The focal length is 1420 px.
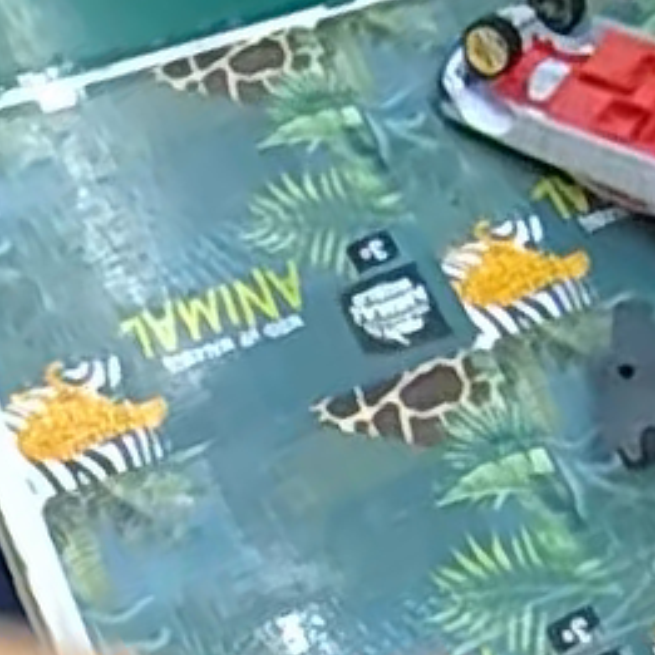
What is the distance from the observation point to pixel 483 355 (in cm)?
44.3

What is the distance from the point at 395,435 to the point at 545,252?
86 mm

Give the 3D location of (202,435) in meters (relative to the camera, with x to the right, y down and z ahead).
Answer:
(-0.037, 0.032, 0.423)

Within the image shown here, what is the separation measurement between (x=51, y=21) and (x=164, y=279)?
115 mm

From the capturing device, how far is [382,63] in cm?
50.6

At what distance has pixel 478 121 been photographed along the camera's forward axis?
47.7 cm

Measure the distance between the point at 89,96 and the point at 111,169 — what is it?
3.2 cm

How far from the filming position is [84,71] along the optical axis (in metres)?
0.495

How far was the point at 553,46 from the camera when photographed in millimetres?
487

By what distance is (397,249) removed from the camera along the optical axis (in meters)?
0.462

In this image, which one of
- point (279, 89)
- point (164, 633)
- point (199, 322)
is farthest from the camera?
point (279, 89)

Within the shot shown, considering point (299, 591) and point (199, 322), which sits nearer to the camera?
point (299, 591)

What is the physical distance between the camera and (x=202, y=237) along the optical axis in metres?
0.461

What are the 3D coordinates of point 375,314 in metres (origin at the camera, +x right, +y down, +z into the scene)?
(0.015, -0.004, 0.448)

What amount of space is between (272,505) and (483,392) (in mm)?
75

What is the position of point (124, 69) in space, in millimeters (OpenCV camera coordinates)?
(-69, -87, 495)

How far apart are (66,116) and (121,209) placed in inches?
1.67

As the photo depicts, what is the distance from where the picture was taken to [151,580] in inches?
15.70

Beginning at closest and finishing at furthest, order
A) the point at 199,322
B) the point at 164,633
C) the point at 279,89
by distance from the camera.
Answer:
the point at 164,633 < the point at 199,322 < the point at 279,89

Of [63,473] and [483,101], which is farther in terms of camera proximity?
[483,101]

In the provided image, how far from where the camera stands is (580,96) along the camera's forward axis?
467 millimetres

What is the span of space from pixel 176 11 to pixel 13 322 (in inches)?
5.24

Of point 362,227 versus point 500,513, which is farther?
point 362,227
